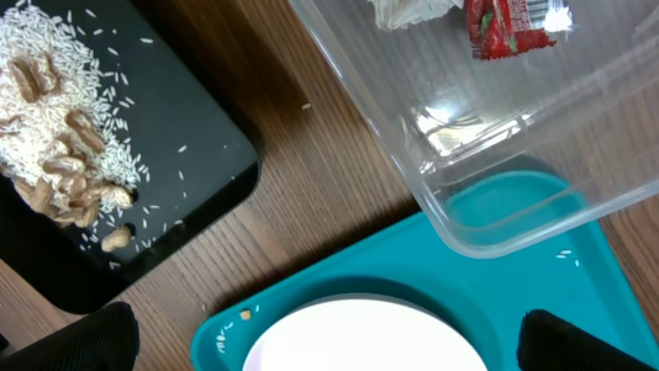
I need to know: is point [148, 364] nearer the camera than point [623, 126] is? No
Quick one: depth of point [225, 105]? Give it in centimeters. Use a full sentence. Point [225, 105] is at a depth of 25 cm.
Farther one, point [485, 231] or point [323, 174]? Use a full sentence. Ranking point [485, 231] and point [323, 174] by depth, the farther comes out as point [323, 174].
